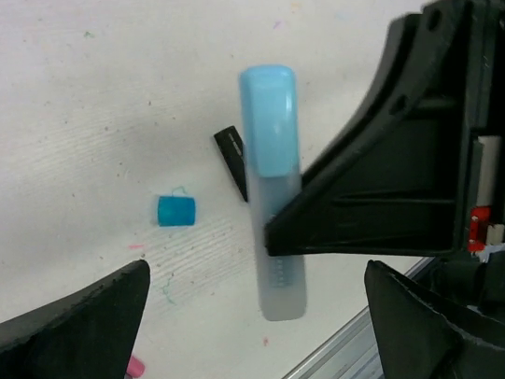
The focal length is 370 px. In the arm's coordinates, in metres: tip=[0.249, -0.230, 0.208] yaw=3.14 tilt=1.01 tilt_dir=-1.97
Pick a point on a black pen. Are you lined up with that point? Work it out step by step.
Black pen: at (228, 147)
Where the gripper would land if it went straight down: (146, 241)
Gap right in the image ≈ 0.072 m
Gap up in the image ≈ 0.090 m
Image right, in the arm's axes = (cos(yaw), sin(yaw)) = (cos(3.14), sin(3.14)) = (-1.000, 0.002)
Image up, in the arm's axes = (-sin(yaw), cos(yaw)) = (-0.002, -1.000)
Move = gap right * image right + gap up * image up = 0.072 * (-1.000, 0.002) + 0.090 * (-0.002, -1.000) = (-0.072, -0.090) m
New position = tip + move = (0.249, -0.230) + (-0.072, -0.090) = (0.177, -0.320) m
Distance to move = sqrt((-0.072)^2 + (-0.090)^2) = 0.115 m
Lined up (within 0.02 m)? 0.115 >= 0.02, so no
